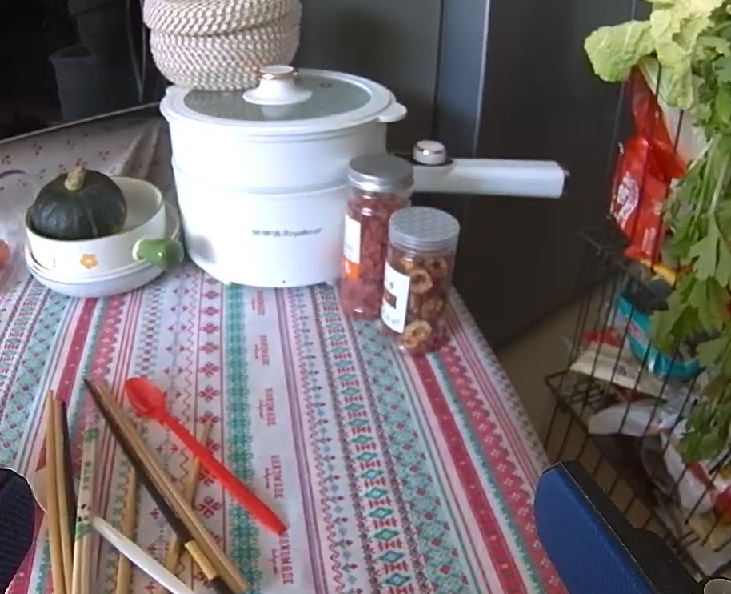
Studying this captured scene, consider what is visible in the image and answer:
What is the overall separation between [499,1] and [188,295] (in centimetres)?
50.5

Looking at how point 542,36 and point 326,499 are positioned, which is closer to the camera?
point 326,499

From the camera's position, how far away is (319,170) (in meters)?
0.53

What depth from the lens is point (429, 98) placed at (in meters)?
0.76

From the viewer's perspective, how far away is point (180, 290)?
599 mm

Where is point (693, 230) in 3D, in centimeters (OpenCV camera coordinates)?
(18.6, -3.6, 29.2)

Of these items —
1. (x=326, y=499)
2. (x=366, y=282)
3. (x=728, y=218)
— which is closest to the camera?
(x=728, y=218)

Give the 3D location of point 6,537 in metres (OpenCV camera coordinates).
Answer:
(-0.063, 0.044, 0.084)

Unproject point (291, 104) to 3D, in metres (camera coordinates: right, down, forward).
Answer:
(-0.071, -0.193, 0.564)

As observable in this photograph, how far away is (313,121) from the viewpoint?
51.3 centimetres

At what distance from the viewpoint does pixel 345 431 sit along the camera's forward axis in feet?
1.50

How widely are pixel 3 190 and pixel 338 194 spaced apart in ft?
1.25

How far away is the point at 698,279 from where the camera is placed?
292mm

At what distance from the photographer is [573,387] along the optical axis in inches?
25.59

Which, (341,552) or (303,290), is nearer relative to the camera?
(341,552)

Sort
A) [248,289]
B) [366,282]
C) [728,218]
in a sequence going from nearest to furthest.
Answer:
[728,218], [366,282], [248,289]

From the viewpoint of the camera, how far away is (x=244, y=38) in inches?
21.37

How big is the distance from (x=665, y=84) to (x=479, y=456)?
0.33 meters

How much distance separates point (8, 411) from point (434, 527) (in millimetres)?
358

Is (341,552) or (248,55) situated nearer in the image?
(341,552)

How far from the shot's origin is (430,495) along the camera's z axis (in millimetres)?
406

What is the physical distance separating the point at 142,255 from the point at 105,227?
5.2 cm

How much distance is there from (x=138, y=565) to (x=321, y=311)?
31.9 centimetres
